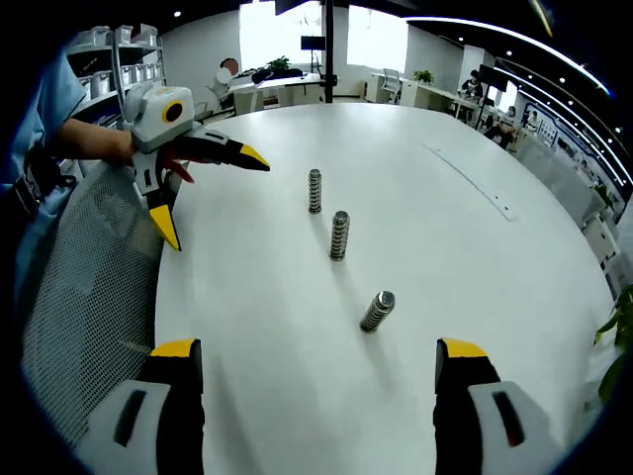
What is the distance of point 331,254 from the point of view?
0.222 m

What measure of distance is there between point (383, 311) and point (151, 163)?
266 mm

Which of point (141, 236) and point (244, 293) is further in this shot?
point (141, 236)

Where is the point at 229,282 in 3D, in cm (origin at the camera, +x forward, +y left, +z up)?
(20.2, 9.4, -3.9)

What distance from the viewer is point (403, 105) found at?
294.6 cm

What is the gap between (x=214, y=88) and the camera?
2.124 m

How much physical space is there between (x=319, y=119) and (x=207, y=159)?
428 millimetres

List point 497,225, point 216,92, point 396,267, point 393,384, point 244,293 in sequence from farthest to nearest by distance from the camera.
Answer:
point 216,92, point 497,225, point 396,267, point 244,293, point 393,384

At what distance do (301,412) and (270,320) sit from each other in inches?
3.45

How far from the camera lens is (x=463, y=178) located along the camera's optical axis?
35.7 centimetres

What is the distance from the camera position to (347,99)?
145.42 inches

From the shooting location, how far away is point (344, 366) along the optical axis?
0.152 m

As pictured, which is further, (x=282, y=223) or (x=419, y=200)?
(x=419, y=200)

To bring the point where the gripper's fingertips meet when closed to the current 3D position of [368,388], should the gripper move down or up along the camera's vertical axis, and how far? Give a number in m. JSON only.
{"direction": "down", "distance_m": 0.056}

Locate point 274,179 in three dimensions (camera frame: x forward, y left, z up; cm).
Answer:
(32.1, 7.4, 10.6)

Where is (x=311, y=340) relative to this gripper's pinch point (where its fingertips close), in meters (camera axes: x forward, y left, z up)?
(0.041, 0.012, -0.021)

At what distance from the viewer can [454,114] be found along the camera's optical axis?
8.585 ft

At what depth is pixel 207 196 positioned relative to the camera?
0.297m

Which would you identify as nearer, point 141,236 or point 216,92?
point 141,236

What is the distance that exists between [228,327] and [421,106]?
4.059 meters

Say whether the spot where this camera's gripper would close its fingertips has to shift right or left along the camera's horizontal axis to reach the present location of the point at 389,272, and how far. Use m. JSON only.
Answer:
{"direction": "right", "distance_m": 0.069}

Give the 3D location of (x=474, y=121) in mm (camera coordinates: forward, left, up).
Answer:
(2454, -2734, 2200)

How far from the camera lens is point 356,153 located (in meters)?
0.386

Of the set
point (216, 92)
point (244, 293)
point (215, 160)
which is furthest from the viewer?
point (216, 92)

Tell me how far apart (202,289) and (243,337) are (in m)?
0.074

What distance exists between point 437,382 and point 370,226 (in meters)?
0.206

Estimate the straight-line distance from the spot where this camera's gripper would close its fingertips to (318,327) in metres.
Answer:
0.051
